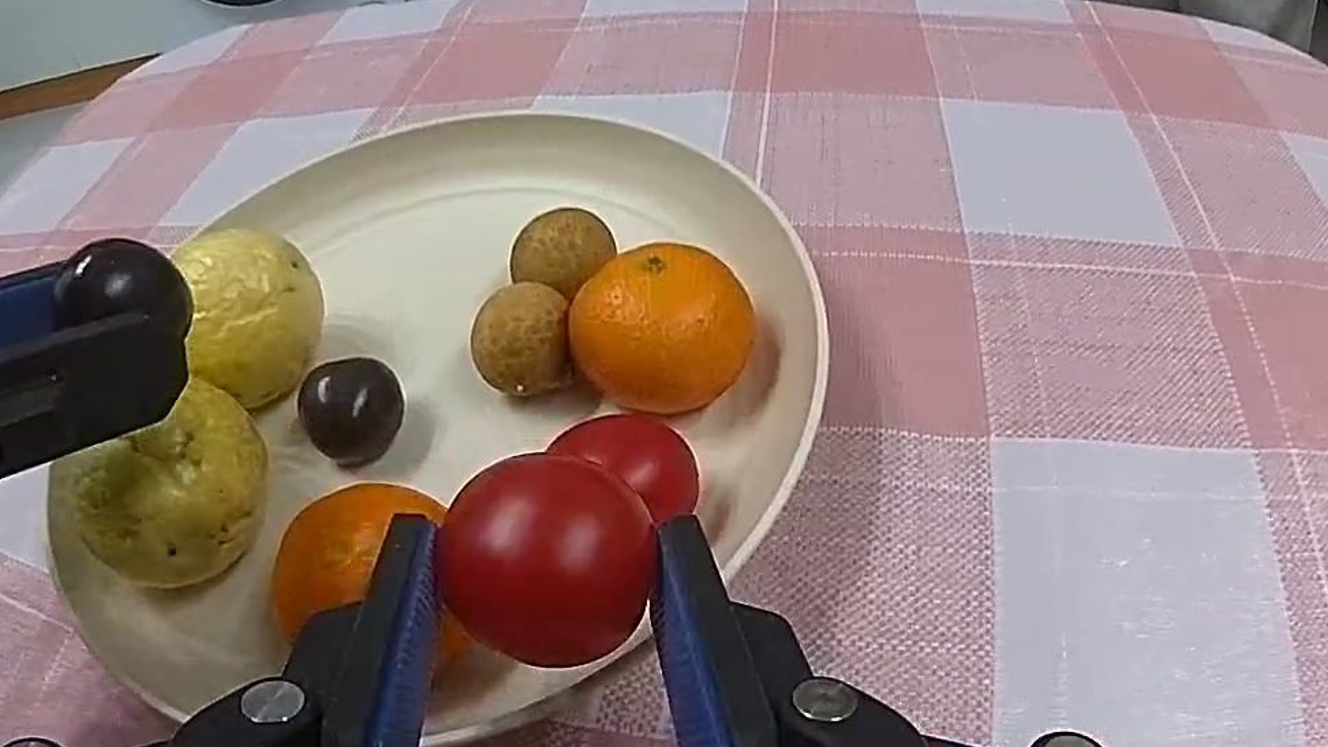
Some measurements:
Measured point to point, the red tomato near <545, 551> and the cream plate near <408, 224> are 0.170 m apart.
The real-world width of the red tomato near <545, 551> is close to 0.030 m.
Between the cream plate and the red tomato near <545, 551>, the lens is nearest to the red tomato.
